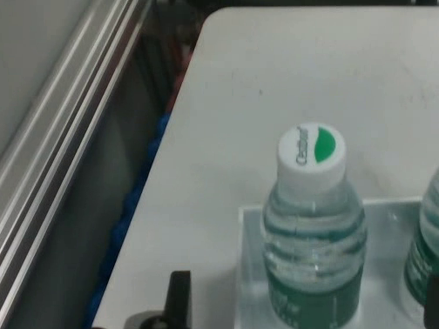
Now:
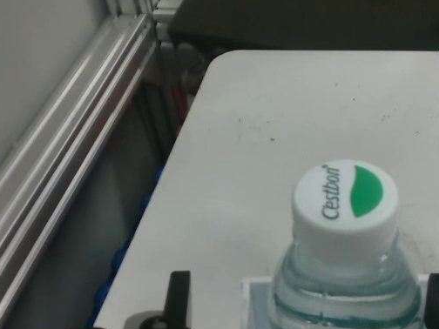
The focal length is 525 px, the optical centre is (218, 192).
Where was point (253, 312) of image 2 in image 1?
[247, 232]
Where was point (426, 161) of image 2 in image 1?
[390, 108]
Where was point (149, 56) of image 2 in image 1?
[146, 10]
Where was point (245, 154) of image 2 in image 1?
[238, 105]
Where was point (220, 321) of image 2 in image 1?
[222, 242]
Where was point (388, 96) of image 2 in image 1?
[361, 50]
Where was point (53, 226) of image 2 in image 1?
[73, 171]
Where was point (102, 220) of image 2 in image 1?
[111, 165]
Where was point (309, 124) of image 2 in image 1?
[293, 78]
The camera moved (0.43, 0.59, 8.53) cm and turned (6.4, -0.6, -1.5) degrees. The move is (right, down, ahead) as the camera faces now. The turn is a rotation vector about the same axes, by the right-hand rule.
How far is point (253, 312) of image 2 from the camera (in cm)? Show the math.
Same point in image 1: (247, 232)
Lens distortion: small
Corrected for the turn = (247, 232) rotated by (-6.4, 0.6, 1.5) degrees = (251, 293)
Parallax in y = 293 − 312 = -19 px
Pixels from centre = 293 − 192 = 101 px
Depth = (focal length × move down − pixels from centre × move ahead) ÷ parallax = (525 × 0.59 − 101 × 8.53) ÷ (-19) = (309.75 − 861.53) ÷ (-19) = -551.78 ÷ (-19) = 29.0 cm
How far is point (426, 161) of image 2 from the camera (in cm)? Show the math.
Same point in image 1: (390, 108)
Lens distortion: small
Corrected for the turn = (390, 108) rotated by (-6.4, 0.6, 1.5) degrees = (396, 172)
Parallax in x = 396 − 426 = -30 px
Pixels from centre = 396 − 218 = 178 px
Depth = (focal length × move right − pixels from centre × move ahead) ÷ parallax = (525 × 0.43 − 178 × 8.53) ÷ (-30) = (225.75 − 1518.34) ÷ (-30) = -1292.59 ÷ (-30) = 43.1 cm
